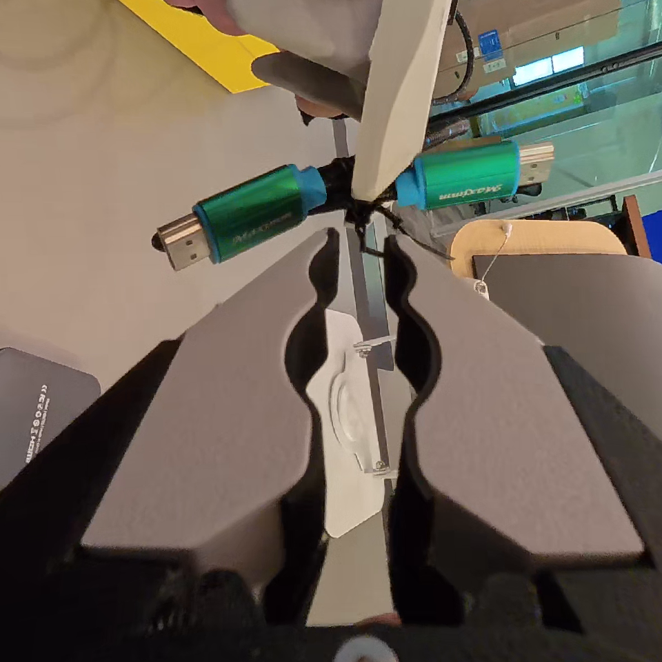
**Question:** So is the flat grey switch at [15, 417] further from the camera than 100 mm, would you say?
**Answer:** yep

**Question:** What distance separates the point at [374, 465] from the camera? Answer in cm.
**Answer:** 65.1 cm

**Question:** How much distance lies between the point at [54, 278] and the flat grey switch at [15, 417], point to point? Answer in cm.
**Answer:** 8.2 cm

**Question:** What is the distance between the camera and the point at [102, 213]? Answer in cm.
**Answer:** 34.5 cm

